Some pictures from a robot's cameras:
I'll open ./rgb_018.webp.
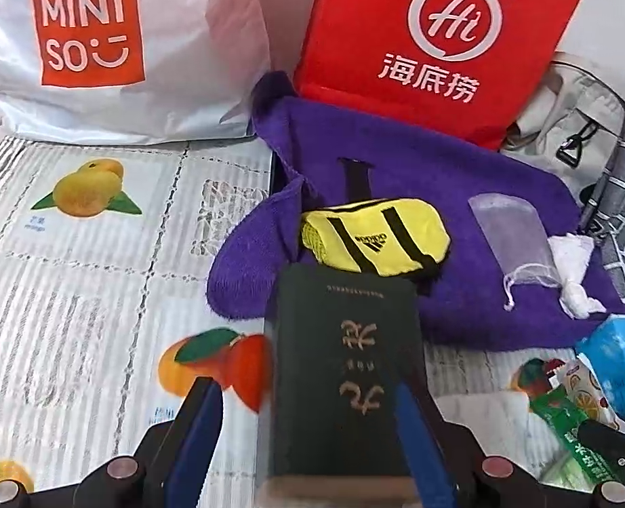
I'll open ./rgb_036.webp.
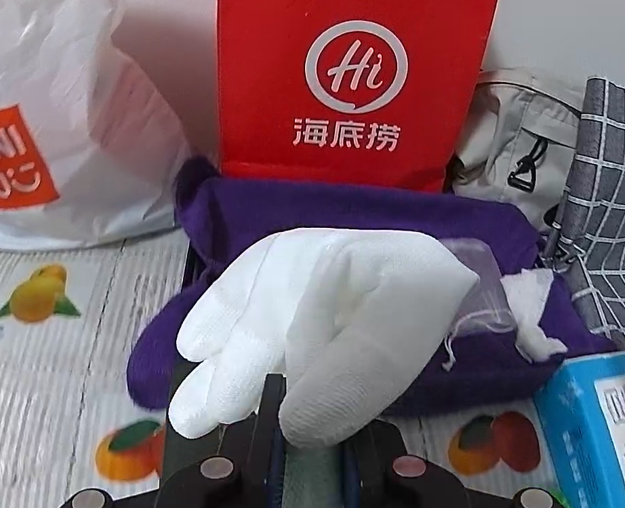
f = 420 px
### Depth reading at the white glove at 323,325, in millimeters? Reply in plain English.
It's 101mm away.

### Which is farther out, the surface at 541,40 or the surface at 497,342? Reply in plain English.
I'd go with the surface at 541,40.

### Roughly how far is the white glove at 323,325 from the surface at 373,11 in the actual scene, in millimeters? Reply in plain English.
281mm or so.

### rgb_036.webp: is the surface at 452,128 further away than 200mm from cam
Yes

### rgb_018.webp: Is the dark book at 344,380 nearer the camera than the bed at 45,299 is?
Yes

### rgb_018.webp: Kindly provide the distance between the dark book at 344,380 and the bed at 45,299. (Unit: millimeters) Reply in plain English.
About 196mm apart.

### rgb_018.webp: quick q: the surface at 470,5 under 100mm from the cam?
No

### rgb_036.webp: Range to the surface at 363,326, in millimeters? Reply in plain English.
It's 96mm away.

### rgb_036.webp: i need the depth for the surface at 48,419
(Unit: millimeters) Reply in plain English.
About 239mm from the camera.

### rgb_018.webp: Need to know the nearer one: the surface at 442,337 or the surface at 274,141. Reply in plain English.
The surface at 442,337.

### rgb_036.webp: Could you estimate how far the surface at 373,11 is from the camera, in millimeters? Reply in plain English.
I'd estimate 285mm.

